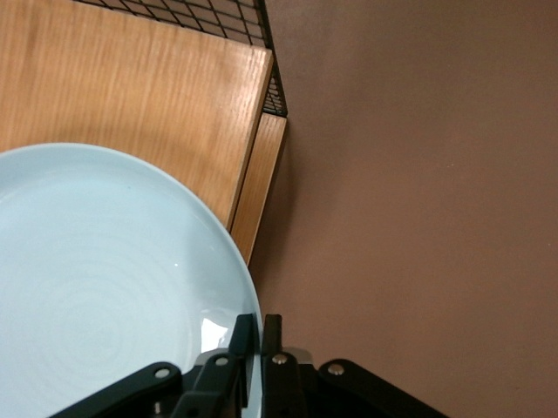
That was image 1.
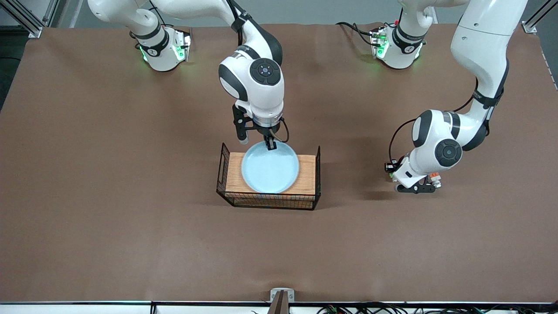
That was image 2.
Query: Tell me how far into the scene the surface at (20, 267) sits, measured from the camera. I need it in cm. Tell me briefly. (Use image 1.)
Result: Roughly 16.0 centimeters from the viewpoint.
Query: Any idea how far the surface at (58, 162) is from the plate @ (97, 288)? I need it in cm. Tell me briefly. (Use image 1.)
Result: Estimated: 6.2 centimeters.
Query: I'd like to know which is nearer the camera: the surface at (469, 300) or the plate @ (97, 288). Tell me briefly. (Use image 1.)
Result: Closer: the plate @ (97, 288)
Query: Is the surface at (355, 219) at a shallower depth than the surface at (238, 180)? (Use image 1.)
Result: no
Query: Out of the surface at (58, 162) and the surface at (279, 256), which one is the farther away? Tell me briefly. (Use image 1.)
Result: It's the surface at (279, 256).
